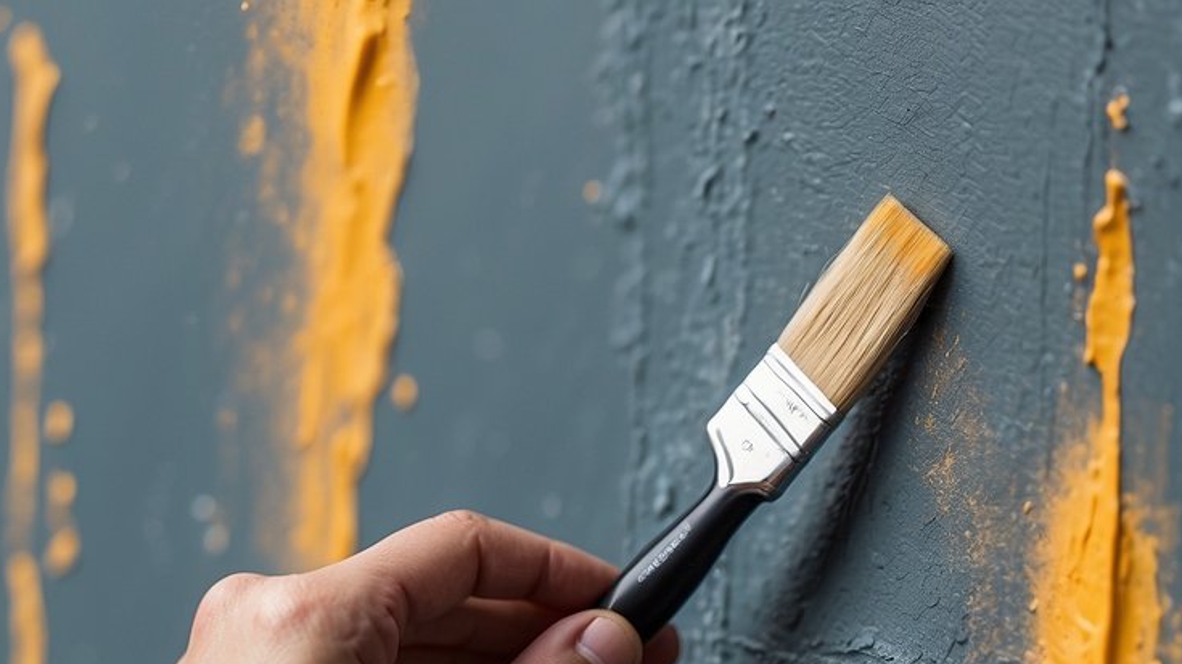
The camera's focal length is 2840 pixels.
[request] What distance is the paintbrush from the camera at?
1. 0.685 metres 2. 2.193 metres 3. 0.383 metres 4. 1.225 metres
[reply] 1. 0.685 metres
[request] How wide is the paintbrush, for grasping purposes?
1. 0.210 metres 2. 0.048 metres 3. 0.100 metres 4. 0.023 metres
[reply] 4. 0.023 metres
